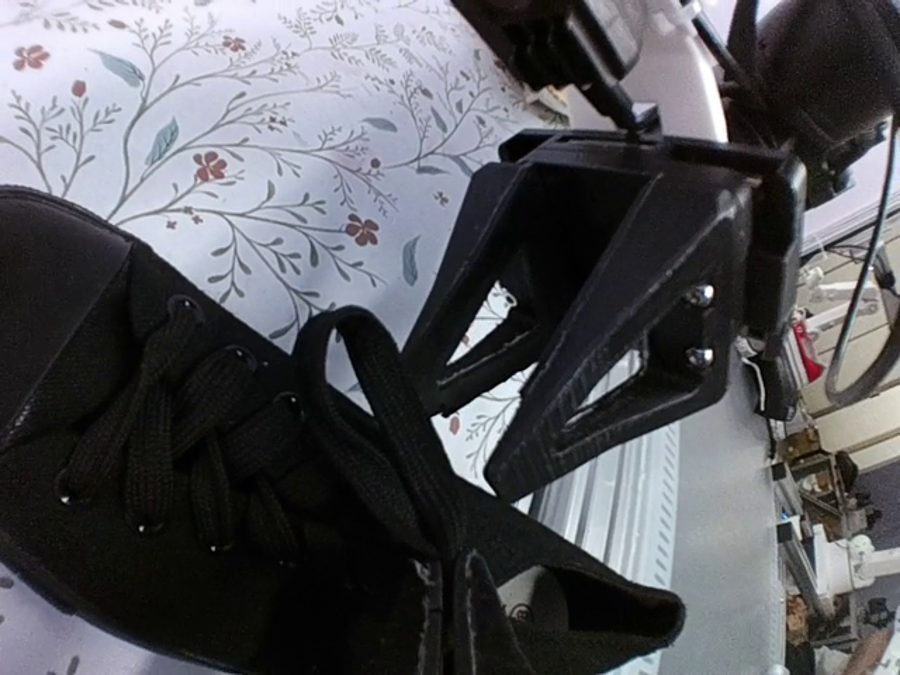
[request] In the wrist camera, up or down from the end effector centerline, how far is the shoe at (201, 499)?
[reply] 2.0 cm up in the wrist view.
[request] What left-right shift would put the TCP in line with the shoe at (201, 499)?
[reply] Maybe 5.0 cm left.
